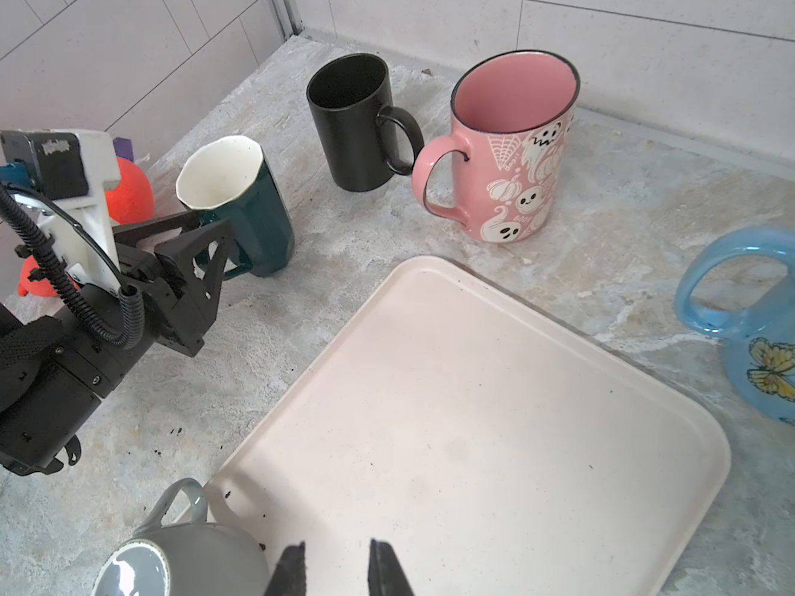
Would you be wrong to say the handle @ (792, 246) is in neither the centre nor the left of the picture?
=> No
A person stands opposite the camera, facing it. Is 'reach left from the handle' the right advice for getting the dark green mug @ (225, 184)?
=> No
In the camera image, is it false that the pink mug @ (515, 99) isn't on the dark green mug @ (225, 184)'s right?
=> Yes
